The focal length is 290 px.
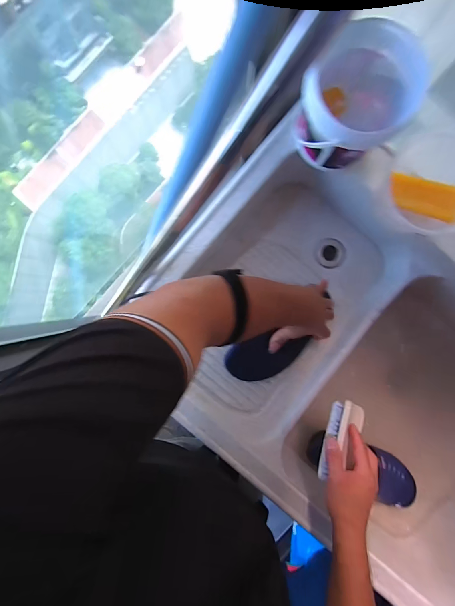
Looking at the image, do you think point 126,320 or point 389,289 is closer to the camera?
point 126,320

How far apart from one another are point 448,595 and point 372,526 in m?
0.156

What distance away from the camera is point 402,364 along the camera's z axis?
74.6 centimetres

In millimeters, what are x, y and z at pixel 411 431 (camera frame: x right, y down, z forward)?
(453, 315, 721)

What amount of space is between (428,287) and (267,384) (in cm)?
45.0

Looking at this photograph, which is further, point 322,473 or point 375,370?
point 375,370

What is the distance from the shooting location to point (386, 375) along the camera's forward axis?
776 mm

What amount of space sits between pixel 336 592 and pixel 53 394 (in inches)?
18.35

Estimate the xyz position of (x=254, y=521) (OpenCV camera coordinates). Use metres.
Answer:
(0.035, 0.275, 0.370)

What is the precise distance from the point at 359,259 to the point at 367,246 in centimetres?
3.1

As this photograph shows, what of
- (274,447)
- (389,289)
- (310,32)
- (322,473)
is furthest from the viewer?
(389,289)

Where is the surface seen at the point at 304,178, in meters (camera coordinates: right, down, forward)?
(0.161, -0.260, 0.612)

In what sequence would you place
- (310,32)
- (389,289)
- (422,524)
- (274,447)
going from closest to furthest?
1. (310,32)
2. (274,447)
3. (389,289)
4. (422,524)

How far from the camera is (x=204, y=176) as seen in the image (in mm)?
268

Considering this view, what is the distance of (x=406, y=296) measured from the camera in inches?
29.13

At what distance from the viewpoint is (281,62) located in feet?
0.639

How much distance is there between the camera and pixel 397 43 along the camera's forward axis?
380 mm

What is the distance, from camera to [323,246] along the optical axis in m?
0.637

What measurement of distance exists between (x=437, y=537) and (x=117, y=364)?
819 mm

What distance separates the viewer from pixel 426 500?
2.184 feet

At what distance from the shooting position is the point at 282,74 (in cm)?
20.0

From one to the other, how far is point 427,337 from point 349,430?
1.193 ft

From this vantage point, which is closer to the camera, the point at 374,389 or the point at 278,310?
the point at 278,310
